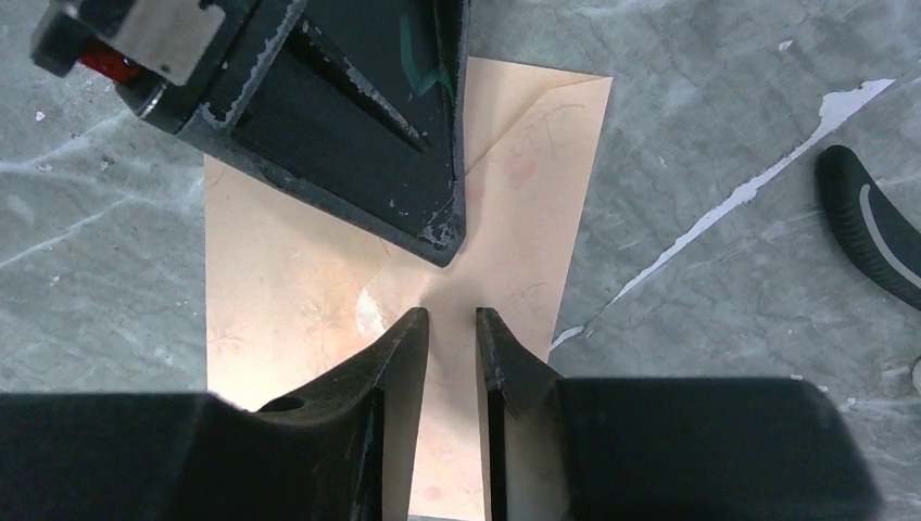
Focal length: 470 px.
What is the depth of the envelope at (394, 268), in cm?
14.8
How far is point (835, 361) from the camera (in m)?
0.163
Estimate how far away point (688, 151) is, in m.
0.140
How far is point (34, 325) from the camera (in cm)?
15.3
